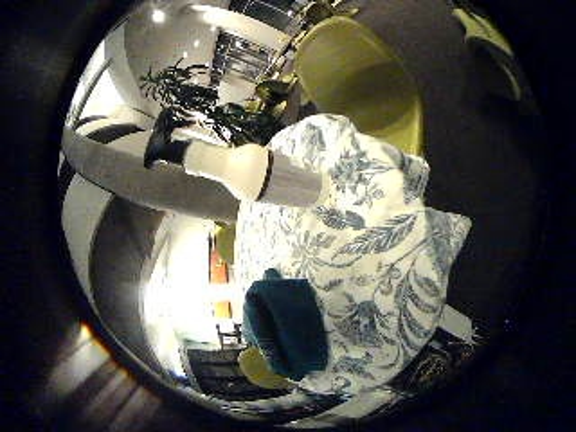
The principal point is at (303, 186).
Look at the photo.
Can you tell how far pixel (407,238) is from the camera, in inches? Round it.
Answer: 5 inches
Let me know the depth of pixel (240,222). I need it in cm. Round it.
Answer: 69 centimetres
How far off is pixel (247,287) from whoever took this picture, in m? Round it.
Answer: 0.45 metres
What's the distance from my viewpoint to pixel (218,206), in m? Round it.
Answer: 1.49 metres
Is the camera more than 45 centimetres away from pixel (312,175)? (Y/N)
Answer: N
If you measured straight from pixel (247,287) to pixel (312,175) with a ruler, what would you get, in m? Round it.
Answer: 0.58 metres
